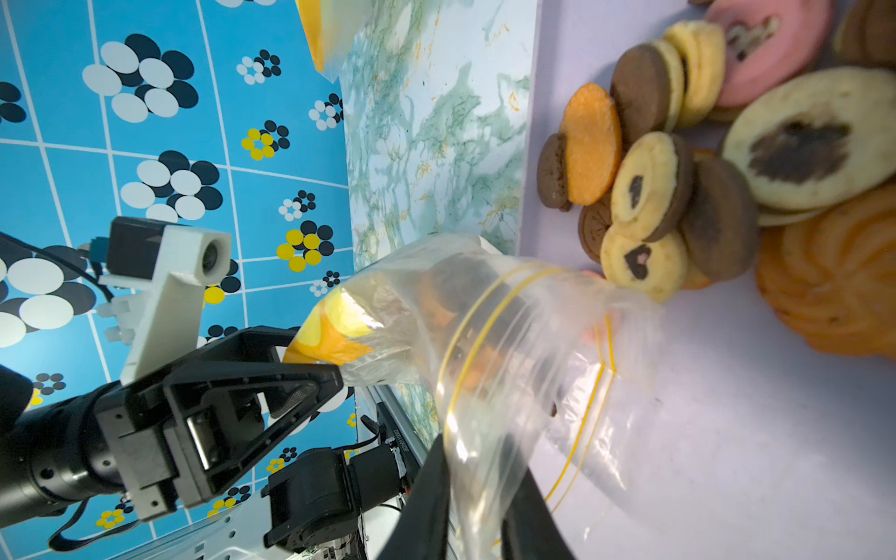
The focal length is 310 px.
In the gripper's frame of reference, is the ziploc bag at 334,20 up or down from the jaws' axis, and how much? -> 6.2 inches up
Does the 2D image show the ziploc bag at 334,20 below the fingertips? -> no
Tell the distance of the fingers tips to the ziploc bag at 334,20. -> 14.2 inches
